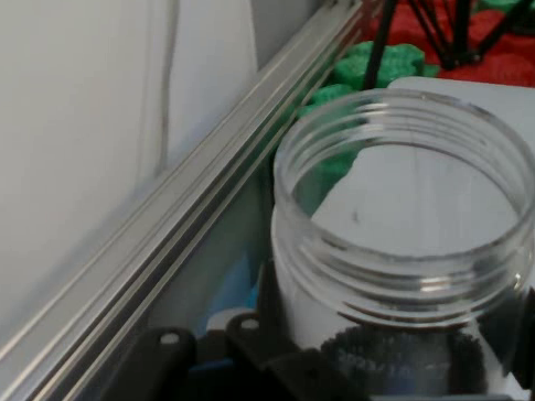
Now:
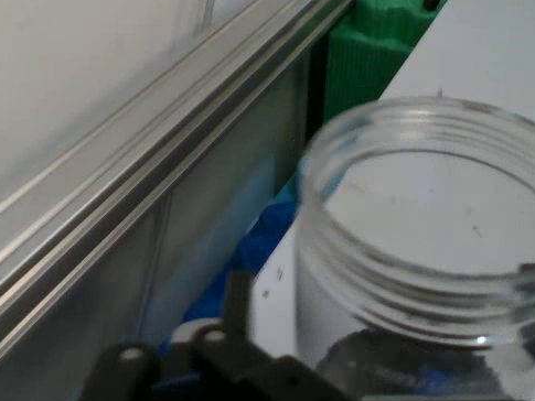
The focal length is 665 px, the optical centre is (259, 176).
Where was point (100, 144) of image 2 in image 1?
[75, 295]
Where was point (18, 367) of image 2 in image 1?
out of view
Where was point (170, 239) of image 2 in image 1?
hidden
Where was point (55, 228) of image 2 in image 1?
[39, 379]
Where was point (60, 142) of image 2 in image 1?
[42, 293]
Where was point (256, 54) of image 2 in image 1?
[205, 192]
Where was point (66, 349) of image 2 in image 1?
out of view
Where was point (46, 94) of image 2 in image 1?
[27, 256]
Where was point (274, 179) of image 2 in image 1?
[250, 274]
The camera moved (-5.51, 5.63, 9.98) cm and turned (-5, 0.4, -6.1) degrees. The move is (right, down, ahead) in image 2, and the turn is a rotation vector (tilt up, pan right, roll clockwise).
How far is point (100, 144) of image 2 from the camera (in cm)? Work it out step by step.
Same point in image 1: (75, 295)
Lens distortion: small
With the camera's turn undone = (75, 295) rotated by (5, -0.4, 6.1) degrees = (63, 216)
Shift in y = 216 − 144 = 72 px
Pixels from centre = 216 − 176 = 40 px
Depth = (focal length × move down − pixels from centre × move ahead) ÷ shift = (665 × 5.63 − 40 × 9.98) ÷ 72 = (3743.95 − 399.2) ÷ 72 = 3344.75 ÷ 72 = 46.5 cm
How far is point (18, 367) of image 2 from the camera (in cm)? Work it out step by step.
Same point in image 1: out of view, so can't triangulate
Depth ≈ 54.7 cm
